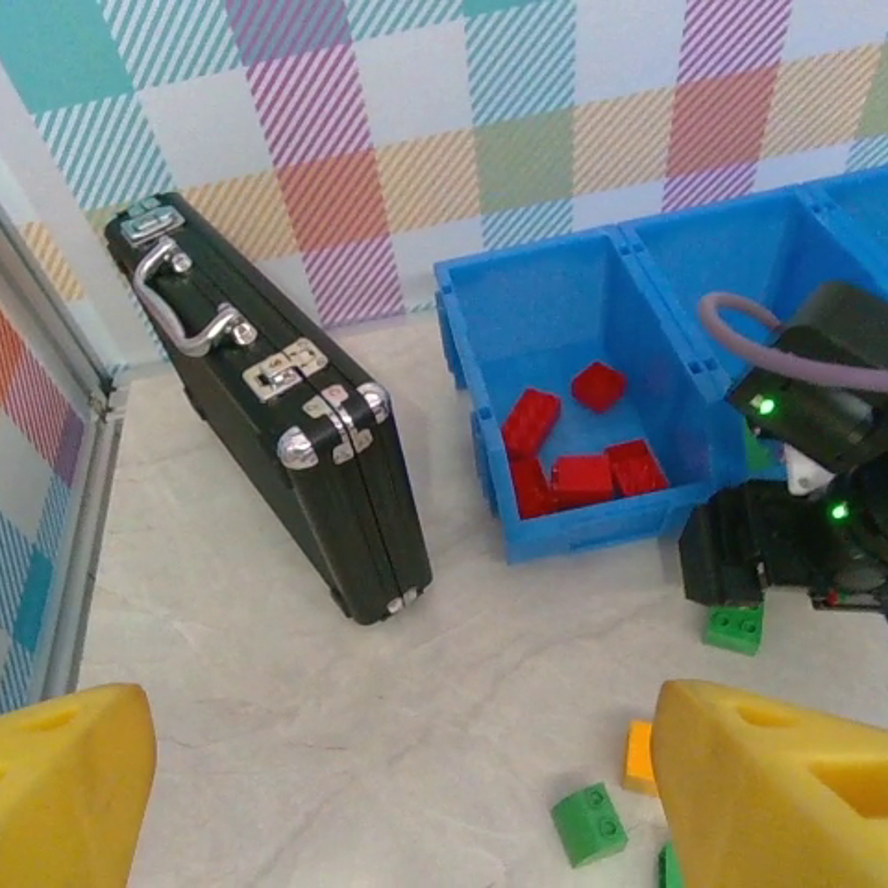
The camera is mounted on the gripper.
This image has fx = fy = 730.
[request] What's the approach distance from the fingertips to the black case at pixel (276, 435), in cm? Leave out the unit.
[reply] 26.3
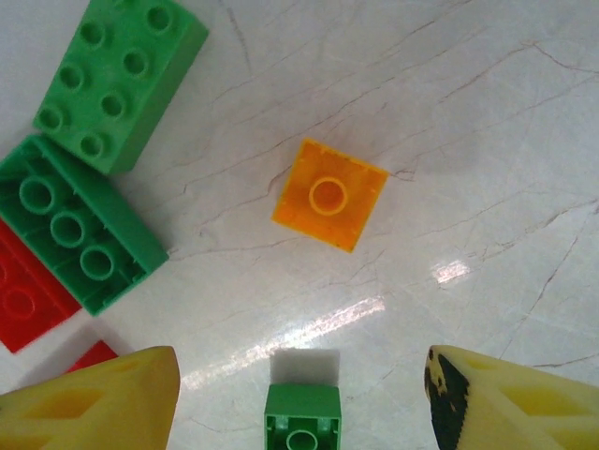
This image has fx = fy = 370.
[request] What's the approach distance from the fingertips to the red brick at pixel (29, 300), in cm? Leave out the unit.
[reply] 4.9
